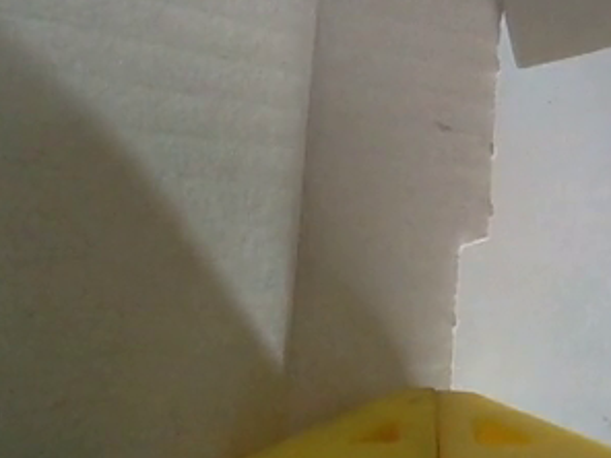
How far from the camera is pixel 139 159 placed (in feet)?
0.262

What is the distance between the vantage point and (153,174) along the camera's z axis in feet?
0.266

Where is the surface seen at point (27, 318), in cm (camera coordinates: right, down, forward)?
(-2.4, 0.7, 7.5)

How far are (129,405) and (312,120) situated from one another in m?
0.035

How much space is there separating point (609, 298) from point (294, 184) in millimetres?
71

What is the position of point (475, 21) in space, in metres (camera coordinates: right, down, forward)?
(0.024, -0.029, 0.109)

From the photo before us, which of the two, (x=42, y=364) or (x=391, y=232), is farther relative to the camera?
(x=391, y=232)

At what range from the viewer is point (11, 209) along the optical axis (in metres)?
0.073

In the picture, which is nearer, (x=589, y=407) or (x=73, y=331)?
(x=73, y=331)

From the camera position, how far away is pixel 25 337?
0.246ft

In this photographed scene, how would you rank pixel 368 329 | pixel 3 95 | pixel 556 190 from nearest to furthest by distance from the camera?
1. pixel 3 95
2. pixel 368 329
3. pixel 556 190

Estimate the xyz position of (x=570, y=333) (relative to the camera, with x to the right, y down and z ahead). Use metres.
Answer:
(0.042, 0.017, 0.129)

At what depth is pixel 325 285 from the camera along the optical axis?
9.6 cm

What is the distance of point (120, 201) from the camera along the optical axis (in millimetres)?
79

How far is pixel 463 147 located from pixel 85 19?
0.054 metres

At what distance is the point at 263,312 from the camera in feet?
0.297

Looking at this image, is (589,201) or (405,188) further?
(589,201)

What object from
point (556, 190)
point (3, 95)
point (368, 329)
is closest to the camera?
point (3, 95)

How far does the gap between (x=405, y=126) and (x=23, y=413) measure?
53 mm

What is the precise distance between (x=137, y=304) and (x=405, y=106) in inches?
1.63

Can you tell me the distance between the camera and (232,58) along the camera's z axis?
85 mm

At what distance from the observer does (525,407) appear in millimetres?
122

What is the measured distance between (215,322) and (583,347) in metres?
0.071
